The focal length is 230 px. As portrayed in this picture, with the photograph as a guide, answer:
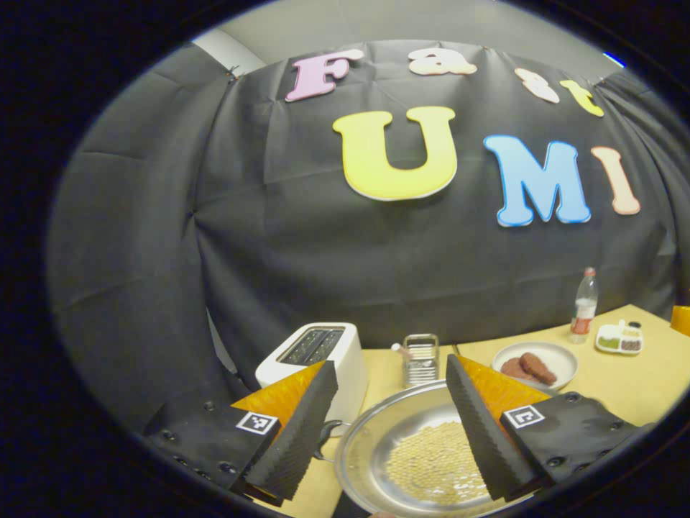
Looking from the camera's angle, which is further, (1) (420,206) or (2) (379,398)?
(1) (420,206)

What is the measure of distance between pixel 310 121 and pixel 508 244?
0.713 m

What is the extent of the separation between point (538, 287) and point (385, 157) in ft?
1.984

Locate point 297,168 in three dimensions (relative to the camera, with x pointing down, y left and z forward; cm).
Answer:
(-28.9, 14.5, 60.3)

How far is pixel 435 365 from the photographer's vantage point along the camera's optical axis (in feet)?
1.378

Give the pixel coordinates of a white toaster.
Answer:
(315, 356)

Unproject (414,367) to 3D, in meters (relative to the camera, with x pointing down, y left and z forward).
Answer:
(0.267, -0.141, 0.426)

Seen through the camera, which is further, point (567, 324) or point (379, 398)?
point (567, 324)

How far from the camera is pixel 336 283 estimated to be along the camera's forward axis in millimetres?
608

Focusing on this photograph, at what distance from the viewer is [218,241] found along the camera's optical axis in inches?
25.91

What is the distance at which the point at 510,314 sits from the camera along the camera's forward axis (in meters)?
0.506

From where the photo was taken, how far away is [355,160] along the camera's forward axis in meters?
0.569

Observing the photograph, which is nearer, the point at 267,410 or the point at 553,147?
the point at 267,410

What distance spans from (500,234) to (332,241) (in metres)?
0.451

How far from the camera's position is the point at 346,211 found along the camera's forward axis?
58.3cm

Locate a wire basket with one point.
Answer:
(420, 357)

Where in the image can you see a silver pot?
(369,439)

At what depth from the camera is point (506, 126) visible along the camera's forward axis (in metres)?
0.469

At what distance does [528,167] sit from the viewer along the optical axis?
0.464m

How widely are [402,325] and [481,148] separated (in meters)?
0.617
